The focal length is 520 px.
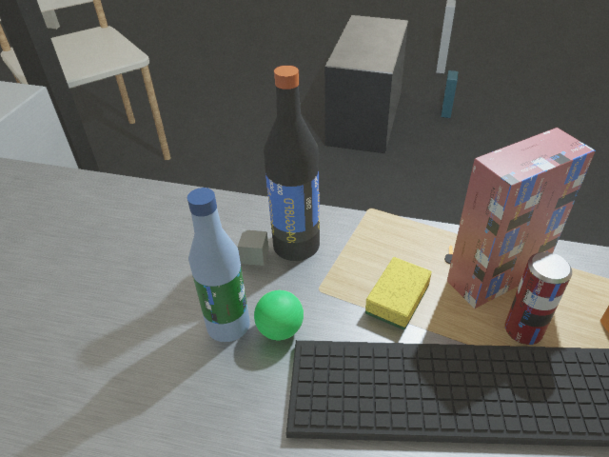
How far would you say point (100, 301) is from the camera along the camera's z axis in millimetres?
780

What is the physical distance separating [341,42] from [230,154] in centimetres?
69.5

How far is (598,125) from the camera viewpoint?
2.463 meters

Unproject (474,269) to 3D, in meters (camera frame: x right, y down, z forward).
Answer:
(0.236, 0.057, 0.708)

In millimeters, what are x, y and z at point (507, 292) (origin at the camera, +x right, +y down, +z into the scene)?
(305, 96, 761)

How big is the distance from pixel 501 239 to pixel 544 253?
54mm

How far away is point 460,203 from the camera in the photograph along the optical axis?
2.060 metres

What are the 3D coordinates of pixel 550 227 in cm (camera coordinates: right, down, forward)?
(34.2, -0.2, 70.2)

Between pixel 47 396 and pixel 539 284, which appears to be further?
pixel 47 396

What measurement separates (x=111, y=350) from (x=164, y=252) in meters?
0.186

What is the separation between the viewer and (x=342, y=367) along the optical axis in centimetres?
66.0

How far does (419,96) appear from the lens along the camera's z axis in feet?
8.874

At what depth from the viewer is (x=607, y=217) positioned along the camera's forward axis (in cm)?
197.0

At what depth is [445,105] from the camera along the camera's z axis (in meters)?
2.495

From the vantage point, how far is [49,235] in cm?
88.8

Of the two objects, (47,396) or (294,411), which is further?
(47,396)

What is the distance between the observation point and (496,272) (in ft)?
2.309

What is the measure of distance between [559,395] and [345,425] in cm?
26.8

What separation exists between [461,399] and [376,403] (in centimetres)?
10.4

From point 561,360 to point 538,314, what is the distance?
7.2 centimetres
